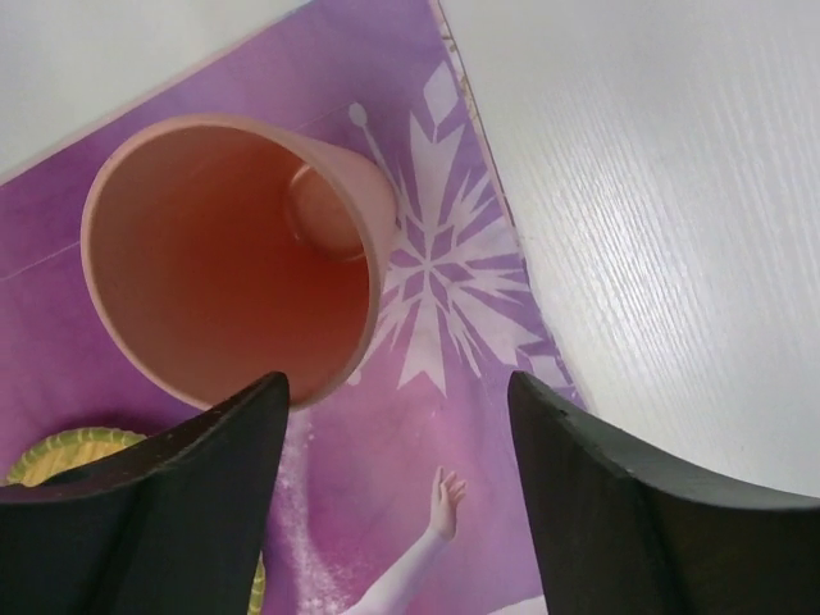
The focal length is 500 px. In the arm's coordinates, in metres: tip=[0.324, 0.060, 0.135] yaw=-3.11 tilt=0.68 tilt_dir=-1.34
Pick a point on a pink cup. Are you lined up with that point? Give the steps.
Pink cup: at (232, 269)
Where the gripper would land, going straight down: (436, 305)
Error right in the image ≈ -0.075 m
Error up in the image ≈ 0.025 m
Image right, in the arm's axes = (cos(yaw), sin(yaw)) = (cos(-3.11), sin(-3.11)) = (-1.000, -0.032)
Image up, in the arm's axes = (-sin(yaw), cos(yaw)) = (0.032, -1.000)
Move = error right · image right + error up · image up = -0.075 · (-1.000, -0.032) + 0.025 · (0.032, -1.000) = (0.076, -0.023) m
Goal = tip + move = (0.324, 0.060) + (0.076, -0.023) = (0.400, 0.037) m
Length of the move = √(0.076² + (-0.023)²) = 0.079 m
Lined up (within 0.02 m)? 0.079 ≥ 0.02, so no
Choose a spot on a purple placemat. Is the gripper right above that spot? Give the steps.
Purple placemat: at (423, 449)
Where the gripper would land, going straight down: (436, 305)
Error right in the image ≈ -0.007 m
Error up in the image ≈ -0.084 m
Image right, in the arm's axes = (cos(yaw), sin(yaw)) = (cos(-3.11), sin(-3.11)) = (-1.000, -0.032)
Image up, in the arm's axes = (-sin(yaw), cos(yaw)) = (0.032, -1.000)
Move = error right · image right + error up · image up = -0.007 · (-1.000, -0.032) + (-0.084) · (0.032, -1.000) = (0.004, 0.084) m
Goal = tip + move = (0.324, 0.060) + (0.004, 0.084) = (0.328, 0.144) m
Length of the move = √(0.004² + 0.084²) = 0.084 m
Lined up (within 0.02 m)? 0.084 ≥ 0.02, so no
